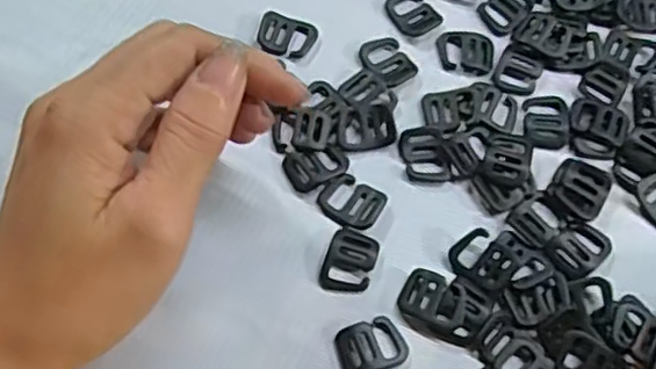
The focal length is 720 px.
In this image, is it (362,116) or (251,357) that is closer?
(251,357)

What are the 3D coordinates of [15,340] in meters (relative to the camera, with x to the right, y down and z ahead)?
(-0.084, 0.042, 0.193)

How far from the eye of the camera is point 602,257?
271 mm

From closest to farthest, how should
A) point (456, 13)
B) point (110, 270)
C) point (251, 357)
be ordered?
1. point (110, 270)
2. point (251, 357)
3. point (456, 13)

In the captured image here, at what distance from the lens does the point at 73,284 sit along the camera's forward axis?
0.192 metres

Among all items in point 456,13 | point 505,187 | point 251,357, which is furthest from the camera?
point 456,13

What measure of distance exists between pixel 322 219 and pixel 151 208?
8.8 cm

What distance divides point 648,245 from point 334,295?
121 mm

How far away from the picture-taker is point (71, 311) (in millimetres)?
195

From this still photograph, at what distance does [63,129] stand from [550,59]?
20.1 cm

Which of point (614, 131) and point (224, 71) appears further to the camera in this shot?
point (614, 131)

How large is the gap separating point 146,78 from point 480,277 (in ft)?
0.449

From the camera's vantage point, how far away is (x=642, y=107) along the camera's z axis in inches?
11.72

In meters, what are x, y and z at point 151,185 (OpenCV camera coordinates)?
(-0.049, 0.000, 0.198)

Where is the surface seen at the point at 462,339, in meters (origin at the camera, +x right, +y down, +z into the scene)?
(0.047, 0.055, 0.256)

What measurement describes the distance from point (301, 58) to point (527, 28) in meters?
0.098

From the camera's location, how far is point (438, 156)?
0.932 ft

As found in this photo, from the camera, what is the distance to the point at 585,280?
0.265 metres

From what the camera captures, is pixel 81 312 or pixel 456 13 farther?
pixel 456 13

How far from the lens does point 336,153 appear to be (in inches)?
11.03

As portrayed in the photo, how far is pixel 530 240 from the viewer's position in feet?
0.892

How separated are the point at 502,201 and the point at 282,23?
0.379ft

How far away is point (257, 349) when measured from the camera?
0.249 metres
